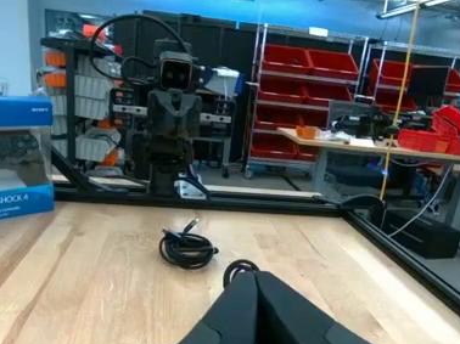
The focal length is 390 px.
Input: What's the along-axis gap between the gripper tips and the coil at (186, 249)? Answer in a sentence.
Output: That'd be 38.6 centimeters.
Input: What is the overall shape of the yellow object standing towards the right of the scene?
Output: It is long, thin and straight, like a pole.
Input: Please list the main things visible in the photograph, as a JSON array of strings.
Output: ["wooden tabletop", "coiled black cables", "black gripper", "robot arm", "blue box", "red bins", "metal shelving", "yellow pole", "workbench"]
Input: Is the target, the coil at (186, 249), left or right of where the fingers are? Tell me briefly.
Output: Easy: left.
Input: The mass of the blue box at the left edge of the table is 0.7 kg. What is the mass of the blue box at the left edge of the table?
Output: The mass of the blue box is 0.7 kg.
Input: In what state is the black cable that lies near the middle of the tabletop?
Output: Coiled up
